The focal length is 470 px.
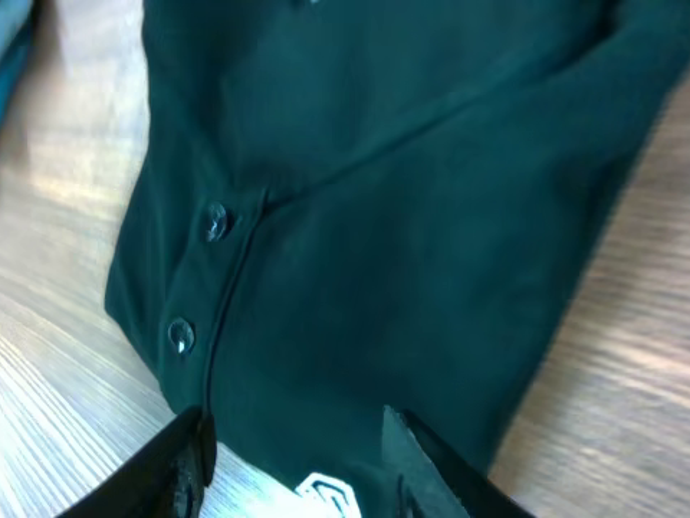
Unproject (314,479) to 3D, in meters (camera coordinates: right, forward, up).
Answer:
(-0.010, 0.148, -0.070)

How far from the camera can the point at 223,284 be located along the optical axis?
0.154 metres

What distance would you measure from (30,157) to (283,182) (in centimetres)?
30.7

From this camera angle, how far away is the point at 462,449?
0.440 ft

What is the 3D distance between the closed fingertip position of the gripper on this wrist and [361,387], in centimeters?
4.8

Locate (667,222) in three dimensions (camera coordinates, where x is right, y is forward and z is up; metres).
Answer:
(0.082, 0.128, 0.009)

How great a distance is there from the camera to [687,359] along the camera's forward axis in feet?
0.402

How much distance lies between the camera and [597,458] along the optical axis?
0.130 metres

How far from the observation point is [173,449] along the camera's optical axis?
0.228 feet

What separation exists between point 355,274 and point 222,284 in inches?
1.82

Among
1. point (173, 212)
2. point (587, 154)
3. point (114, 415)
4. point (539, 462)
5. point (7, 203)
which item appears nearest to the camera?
point (587, 154)

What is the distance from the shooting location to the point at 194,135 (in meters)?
0.173

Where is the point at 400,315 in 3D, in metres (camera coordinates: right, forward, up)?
(0.016, 0.138, -0.017)

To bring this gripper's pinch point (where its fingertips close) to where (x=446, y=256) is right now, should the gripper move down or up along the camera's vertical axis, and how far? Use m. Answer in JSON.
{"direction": "up", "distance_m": 0.035}

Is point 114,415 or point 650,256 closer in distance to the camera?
point 650,256

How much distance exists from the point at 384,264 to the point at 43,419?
0.285 m

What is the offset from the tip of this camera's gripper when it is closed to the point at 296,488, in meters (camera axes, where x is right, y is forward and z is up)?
(-0.006, 0.058, -0.041)

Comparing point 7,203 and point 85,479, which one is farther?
point 7,203

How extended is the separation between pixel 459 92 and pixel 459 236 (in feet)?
0.125

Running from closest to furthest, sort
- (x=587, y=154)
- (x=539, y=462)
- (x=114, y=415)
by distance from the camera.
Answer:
(x=587, y=154), (x=539, y=462), (x=114, y=415)

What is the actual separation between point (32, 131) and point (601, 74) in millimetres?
401

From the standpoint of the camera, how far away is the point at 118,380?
251mm

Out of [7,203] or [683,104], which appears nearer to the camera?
[683,104]

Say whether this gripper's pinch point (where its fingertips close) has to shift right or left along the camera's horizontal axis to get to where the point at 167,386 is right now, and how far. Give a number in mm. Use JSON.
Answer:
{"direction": "left", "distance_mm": 56}

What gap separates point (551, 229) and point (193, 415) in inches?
3.70

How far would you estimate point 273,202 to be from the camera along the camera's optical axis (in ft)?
0.505

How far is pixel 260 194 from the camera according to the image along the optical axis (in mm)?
156
